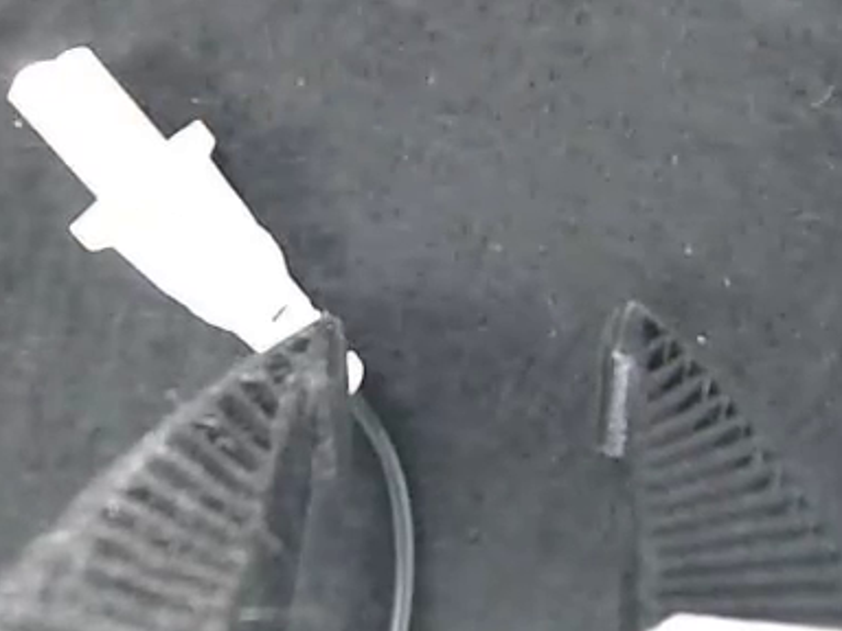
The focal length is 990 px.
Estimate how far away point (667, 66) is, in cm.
13.3
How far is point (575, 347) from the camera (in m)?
0.133
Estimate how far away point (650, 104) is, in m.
0.133
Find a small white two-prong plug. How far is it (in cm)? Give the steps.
Position in the image: (169, 224)
Opposite edges: (62, 52), (233, 333)
Size in the image = √((233 − 62)² + (333 − 52)²) = 329 px
True size ≈ 4.1 cm
Depth = focal length × true size ÷ size in the image = 990 × 4.1 ÷ 329 = 12.3 cm
